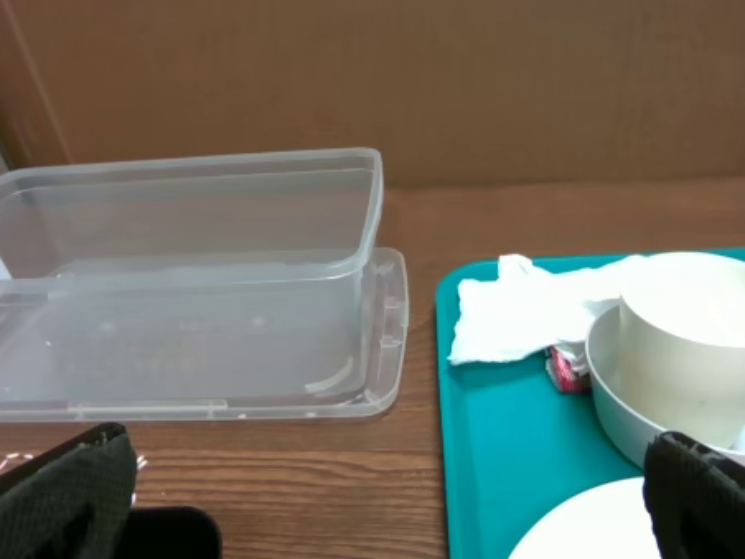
Q: lateral offset of the tray at <528, 449> from the end effector's fingertips.
Answer:
right by 7.3cm
Q: lateral offset of the cup at <714, 314> from the end effector's fingertips.
Answer:
right by 16.0cm
From where this photo was taken, how far away is the cup at <714, 314>?
Answer:
about 26.4cm
